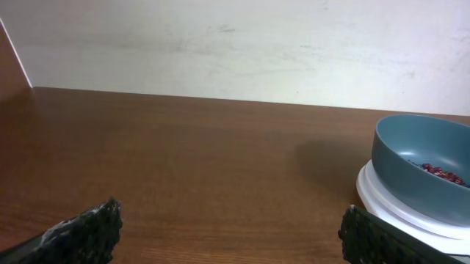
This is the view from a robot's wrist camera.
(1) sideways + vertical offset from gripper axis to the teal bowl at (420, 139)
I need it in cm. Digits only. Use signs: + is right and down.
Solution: (27.7, 9.3)
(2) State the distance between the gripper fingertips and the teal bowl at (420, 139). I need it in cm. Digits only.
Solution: 38.0
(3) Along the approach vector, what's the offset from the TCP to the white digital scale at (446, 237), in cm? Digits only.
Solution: 11.4
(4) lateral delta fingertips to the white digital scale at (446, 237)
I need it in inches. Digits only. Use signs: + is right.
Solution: 9.2
